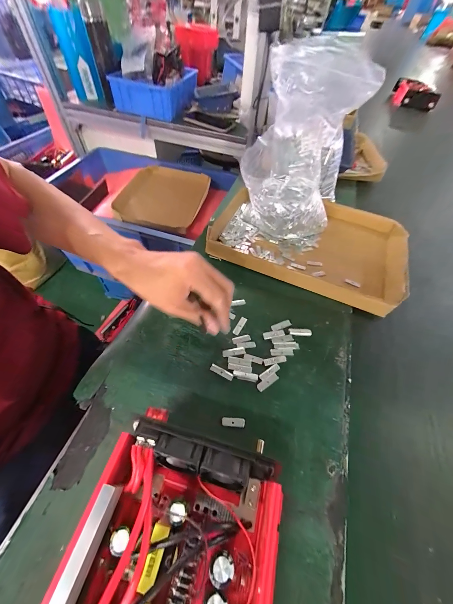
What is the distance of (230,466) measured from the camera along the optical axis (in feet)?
0.615

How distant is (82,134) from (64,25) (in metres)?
0.277

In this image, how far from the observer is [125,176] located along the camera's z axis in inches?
35.19

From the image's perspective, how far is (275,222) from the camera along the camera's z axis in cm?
39.4

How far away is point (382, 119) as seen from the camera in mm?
1079

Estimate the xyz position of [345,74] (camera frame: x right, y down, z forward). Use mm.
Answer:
(171, -326, 333)

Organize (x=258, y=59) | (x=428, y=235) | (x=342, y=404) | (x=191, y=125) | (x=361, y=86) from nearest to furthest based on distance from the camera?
(x=342, y=404) < (x=361, y=86) < (x=258, y=59) < (x=191, y=125) < (x=428, y=235)

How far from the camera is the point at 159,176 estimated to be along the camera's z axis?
2.841 feet

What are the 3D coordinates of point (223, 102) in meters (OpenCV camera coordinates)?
(-0.011, -0.680, 0.791)

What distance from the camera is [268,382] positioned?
0.285 meters

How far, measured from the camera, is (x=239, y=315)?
0.341m

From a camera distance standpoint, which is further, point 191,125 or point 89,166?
point 89,166

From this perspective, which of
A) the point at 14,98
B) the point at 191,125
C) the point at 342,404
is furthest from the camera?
the point at 14,98

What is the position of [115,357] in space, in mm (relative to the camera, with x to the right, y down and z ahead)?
(-143, 72, 300)

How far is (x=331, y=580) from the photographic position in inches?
7.57

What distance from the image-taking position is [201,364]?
0.971 feet

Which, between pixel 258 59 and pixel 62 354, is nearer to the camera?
pixel 62 354

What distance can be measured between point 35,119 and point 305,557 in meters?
2.673

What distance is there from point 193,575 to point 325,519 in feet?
0.402

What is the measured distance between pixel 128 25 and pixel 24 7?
12.00 inches

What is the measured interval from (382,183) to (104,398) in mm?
2034

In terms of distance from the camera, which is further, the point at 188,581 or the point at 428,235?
the point at 428,235

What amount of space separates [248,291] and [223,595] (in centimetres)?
30.6
